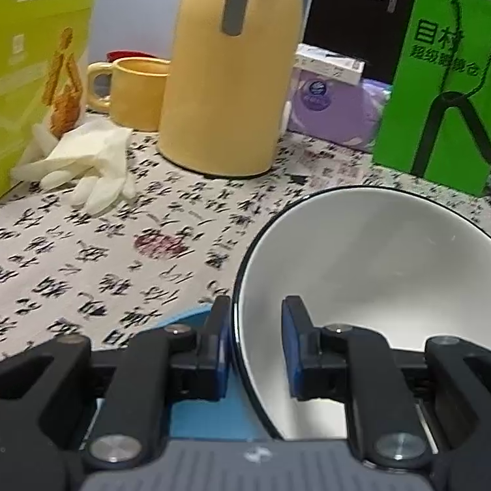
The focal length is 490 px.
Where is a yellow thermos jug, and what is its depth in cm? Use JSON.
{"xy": [238, 24], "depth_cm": 47.0}
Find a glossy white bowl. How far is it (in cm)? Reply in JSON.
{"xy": [390, 263], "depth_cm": 18.6}
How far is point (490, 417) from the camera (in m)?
0.065
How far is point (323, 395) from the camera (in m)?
0.103
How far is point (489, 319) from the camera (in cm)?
17.1
